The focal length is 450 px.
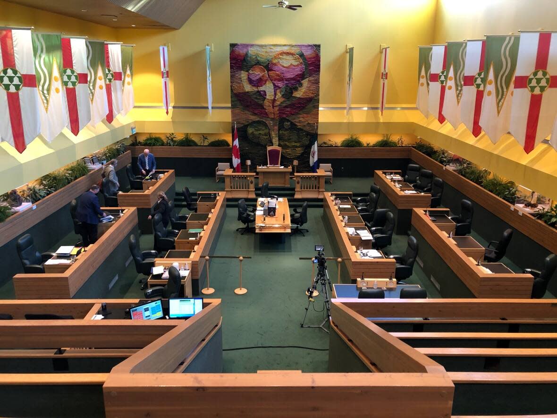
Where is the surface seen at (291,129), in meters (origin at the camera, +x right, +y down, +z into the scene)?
(0.43, -2.73, 15.40)

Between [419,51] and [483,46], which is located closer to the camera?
[483,46]

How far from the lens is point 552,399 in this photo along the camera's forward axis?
117 inches

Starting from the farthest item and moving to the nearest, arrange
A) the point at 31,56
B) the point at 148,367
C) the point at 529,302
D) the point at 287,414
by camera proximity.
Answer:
the point at 31,56 → the point at 529,302 → the point at 148,367 → the point at 287,414

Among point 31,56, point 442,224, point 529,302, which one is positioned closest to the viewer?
point 529,302

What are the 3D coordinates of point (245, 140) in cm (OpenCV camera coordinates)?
(-113, -235, 1535)

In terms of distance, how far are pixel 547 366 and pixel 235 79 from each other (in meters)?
13.1

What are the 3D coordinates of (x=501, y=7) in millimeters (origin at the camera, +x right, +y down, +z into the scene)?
(5393, -4884, 10828)

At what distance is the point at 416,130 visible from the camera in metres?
15.7

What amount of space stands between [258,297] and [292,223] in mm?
3378

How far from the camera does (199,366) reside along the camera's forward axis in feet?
12.7

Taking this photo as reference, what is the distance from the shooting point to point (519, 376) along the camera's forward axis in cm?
282

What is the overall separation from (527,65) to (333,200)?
5.35 m

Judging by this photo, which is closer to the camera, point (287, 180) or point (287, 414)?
point (287, 414)

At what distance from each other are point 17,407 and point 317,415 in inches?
73.9

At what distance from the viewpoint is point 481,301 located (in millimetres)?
4672

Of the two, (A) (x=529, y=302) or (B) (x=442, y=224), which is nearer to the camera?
(A) (x=529, y=302)

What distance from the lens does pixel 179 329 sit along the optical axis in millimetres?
3053

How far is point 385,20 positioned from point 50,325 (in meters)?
15.2

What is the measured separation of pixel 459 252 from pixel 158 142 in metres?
11.7

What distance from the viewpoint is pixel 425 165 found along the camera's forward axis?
14.8m

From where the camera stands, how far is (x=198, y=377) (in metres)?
2.11

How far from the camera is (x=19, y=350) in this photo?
3773 millimetres
